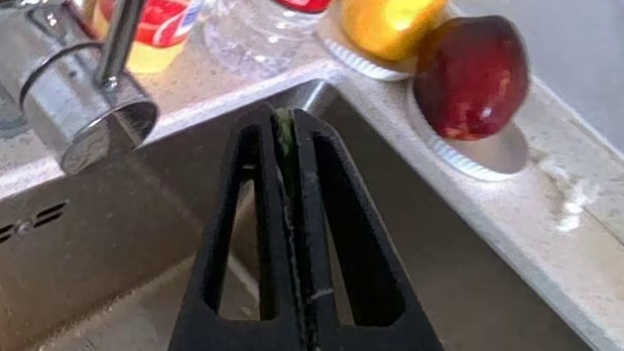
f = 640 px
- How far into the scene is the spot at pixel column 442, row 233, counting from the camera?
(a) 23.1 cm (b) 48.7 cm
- (b) 48.7 cm
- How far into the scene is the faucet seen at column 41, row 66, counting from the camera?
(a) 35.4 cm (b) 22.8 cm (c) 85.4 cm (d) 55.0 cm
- (b) 22.8 cm
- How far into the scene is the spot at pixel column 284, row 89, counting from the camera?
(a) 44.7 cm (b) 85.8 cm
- (a) 44.7 cm
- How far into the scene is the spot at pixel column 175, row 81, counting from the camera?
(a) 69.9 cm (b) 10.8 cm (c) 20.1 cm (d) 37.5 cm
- (d) 37.5 cm
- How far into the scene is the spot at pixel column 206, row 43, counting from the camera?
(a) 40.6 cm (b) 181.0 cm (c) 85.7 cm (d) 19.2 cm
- (a) 40.6 cm
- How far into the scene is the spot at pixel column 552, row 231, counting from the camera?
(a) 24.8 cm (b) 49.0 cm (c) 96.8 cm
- (b) 49.0 cm
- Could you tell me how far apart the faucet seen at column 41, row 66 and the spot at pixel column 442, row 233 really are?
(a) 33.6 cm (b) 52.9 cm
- (a) 33.6 cm
